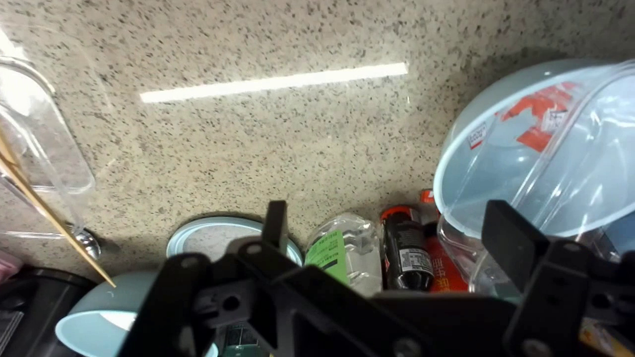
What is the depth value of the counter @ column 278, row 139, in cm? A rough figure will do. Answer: 37 centimeters.
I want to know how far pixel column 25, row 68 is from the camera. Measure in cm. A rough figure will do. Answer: About 33 centimeters.
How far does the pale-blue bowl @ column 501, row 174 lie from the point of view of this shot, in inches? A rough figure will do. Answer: About 14 inches from the camera.
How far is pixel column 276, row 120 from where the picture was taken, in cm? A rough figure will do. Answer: I'd say 36 centimeters.
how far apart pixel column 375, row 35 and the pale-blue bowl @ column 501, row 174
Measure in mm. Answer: Roughly 179 millimeters.
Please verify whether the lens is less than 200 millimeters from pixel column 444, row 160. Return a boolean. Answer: false
